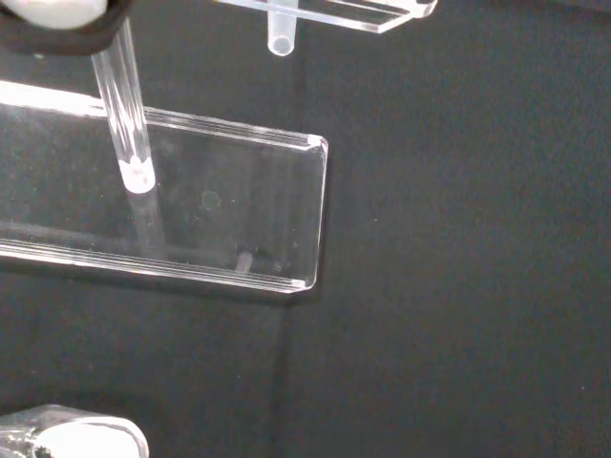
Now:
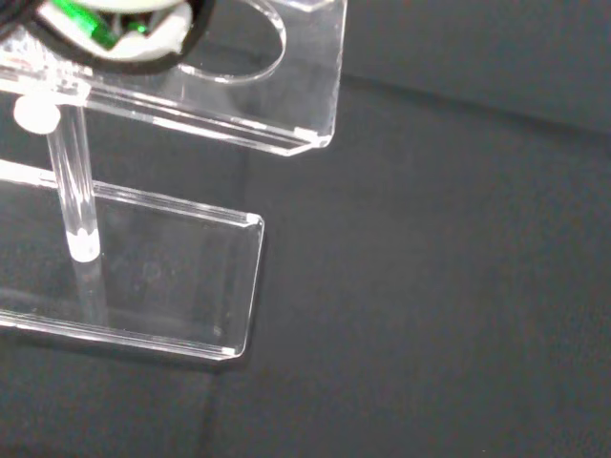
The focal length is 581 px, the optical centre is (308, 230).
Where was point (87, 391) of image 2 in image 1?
[153, 330]
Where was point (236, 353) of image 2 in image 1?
[306, 285]
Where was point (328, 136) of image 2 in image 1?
[432, 3]
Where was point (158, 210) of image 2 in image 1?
[213, 135]
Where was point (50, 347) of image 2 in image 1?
[110, 285]
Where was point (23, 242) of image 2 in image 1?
[73, 175]
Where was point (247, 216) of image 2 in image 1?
[309, 138]
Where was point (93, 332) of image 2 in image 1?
[155, 267]
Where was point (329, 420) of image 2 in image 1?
[412, 355]
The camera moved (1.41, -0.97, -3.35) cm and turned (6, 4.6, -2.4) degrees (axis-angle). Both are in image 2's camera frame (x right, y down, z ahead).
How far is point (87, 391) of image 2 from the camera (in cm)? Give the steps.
Match in image 1: (153, 330)
Lens distortion: small
Corrected for the turn = (153, 330) rotated by (-6, -4.6, 2.4) degrees = (92, 390)
Shift in x = 92 − 87 = 5 px, too small to triangulate
Depth by eye ≈ 30.6 cm
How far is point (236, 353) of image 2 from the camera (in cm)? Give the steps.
Match in image 1: (306, 285)
Lens distortion: small
Corrected for the turn = (306, 285) rotated by (-6, -4.6, 2.4) degrees = (255, 346)
Shift in x = 255 − 236 = 19 px
Pixels from centre = 255 − 308 = -53 px
Depth = (focal length × move right − pixels from centre × move ahead) / shift = (581 × 1.41 − (-53) × (-3.35)) / 19 = (819.21 − 177.55) / 19 = 641.66 / 19 = 33.8 cm
